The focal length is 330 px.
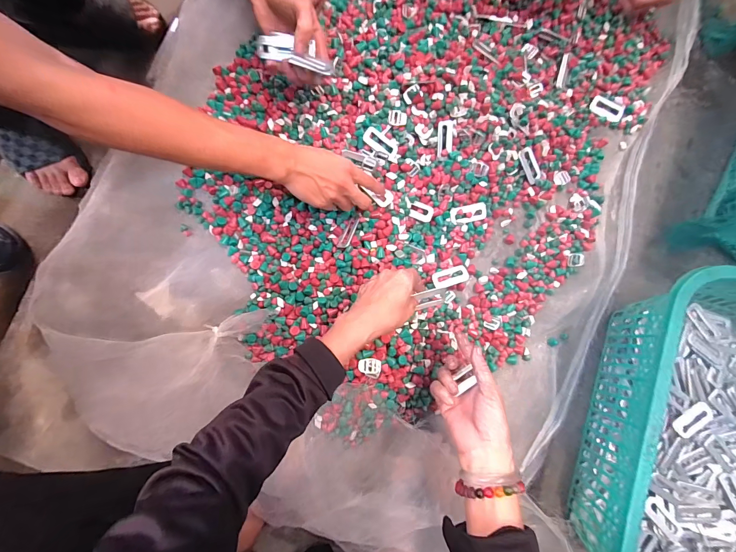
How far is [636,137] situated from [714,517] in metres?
0.603

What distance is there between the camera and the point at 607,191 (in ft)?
1.881

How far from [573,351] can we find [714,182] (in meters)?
0.396

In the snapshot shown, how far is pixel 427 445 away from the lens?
0.481 m

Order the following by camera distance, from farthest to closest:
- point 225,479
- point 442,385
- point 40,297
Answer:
point 40,297 > point 442,385 > point 225,479

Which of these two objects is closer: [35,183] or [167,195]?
[167,195]

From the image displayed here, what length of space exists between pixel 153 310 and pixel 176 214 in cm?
14.9

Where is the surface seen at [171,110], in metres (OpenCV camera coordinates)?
(-0.203, -0.171, 0.342)

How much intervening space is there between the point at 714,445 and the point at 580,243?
34.7 cm

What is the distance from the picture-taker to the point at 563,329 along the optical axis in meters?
0.544

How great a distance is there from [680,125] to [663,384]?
1.579 feet

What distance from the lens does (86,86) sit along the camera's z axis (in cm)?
29.7

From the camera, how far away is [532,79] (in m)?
0.551

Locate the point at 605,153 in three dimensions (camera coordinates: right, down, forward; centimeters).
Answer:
(41.8, -21.5, 58.2)

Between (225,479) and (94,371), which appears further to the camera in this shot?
(94,371)

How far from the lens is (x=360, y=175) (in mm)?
464

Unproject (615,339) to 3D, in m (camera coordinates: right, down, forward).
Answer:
(0.396, 0.101, 0.530)

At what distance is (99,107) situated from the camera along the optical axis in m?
0.306

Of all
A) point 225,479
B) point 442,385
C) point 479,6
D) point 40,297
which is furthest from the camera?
point 479,6

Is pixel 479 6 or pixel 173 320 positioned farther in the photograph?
pixel 479 6

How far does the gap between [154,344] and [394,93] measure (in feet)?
1.687

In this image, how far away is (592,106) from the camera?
0.571 meters

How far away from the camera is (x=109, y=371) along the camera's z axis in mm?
442
